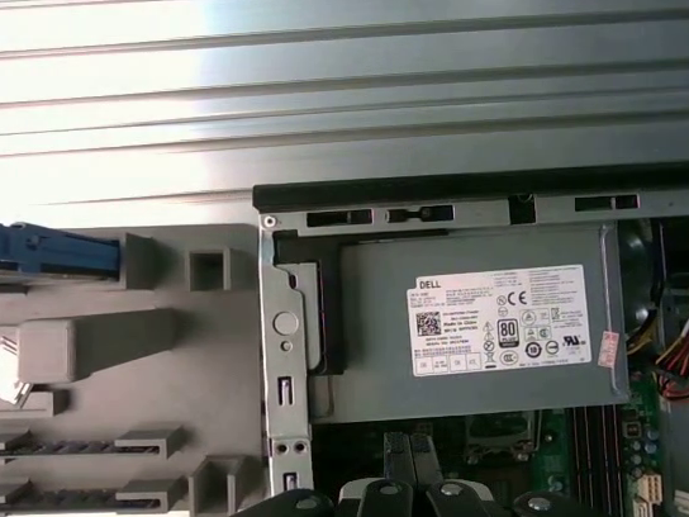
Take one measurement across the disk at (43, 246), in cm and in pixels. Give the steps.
Actual span ~ 2.4 cm
Opposite edges: (42, 274), (45, 227)
Apparent span = sqrt((45 - 42)**2 + (274 - 227)**2) = 47 px
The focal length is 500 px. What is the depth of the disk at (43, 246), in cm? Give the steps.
Distance from the camera = focal length * actual span / apparent span = 500 * 2.4 / 47 = 25.5 cm
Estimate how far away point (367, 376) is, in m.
0.21
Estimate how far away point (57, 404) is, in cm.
35.6
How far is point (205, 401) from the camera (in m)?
0.37
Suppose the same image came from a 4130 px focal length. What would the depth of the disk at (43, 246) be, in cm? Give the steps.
Distance from the camera = focal length * actual span / apparent span = 4130 * 2.4 / 47 = 210.9 cm
